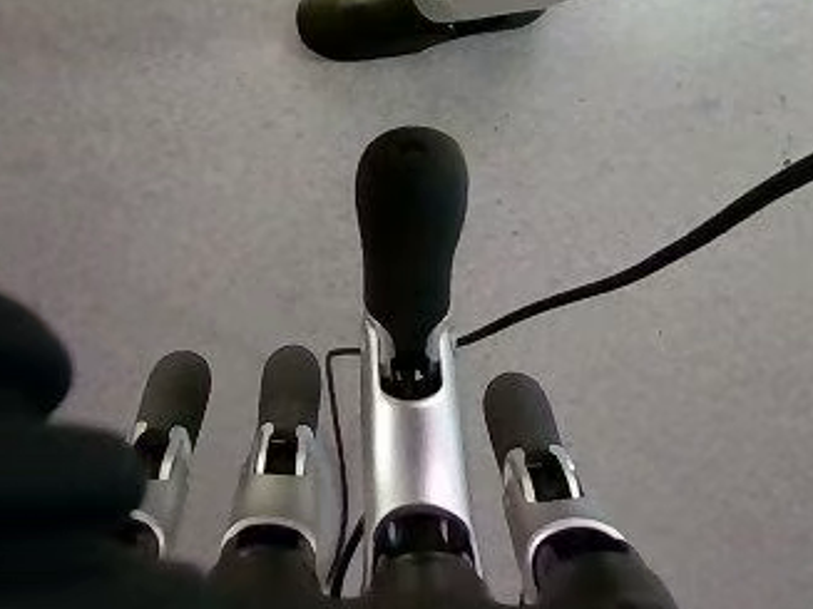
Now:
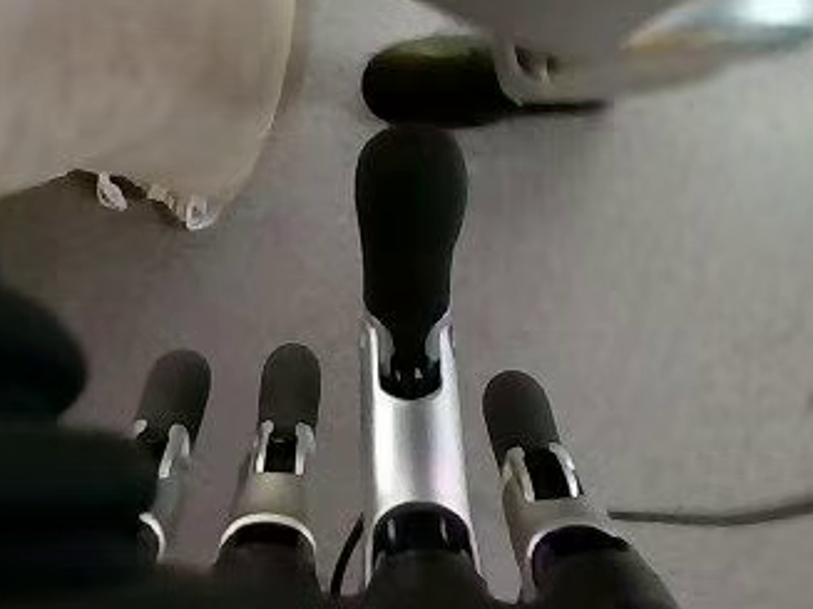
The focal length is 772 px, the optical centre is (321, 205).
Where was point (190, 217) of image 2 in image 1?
out of view
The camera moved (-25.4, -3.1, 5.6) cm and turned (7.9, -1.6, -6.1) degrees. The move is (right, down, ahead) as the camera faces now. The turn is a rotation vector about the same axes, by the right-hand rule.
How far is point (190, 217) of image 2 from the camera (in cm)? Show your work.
Match in image 1: out of view, so can't triangulate
Estimated depth ≈ 63.7 cm
